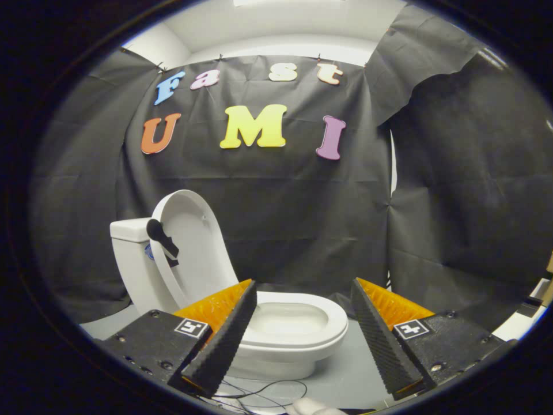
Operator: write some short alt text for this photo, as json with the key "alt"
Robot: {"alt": "a white toilet with its lid raised in front of black sheeting with colourful letters on it, seen between two gripper jaws"}
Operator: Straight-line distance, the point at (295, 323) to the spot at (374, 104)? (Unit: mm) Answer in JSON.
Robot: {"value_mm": 1402}
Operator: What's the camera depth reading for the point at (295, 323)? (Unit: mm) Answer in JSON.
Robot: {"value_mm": 511}
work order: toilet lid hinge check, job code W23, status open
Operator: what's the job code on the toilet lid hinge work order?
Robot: job code W23
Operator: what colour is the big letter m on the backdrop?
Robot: the letter m is yellow.
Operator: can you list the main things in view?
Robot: toilet, gripper jaws, colourful letters, black sheeting, cables
